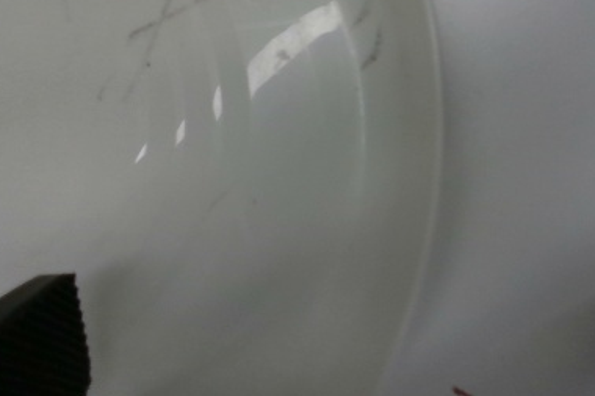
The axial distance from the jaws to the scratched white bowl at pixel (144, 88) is 0.03 m.
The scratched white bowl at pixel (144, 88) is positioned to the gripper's left.
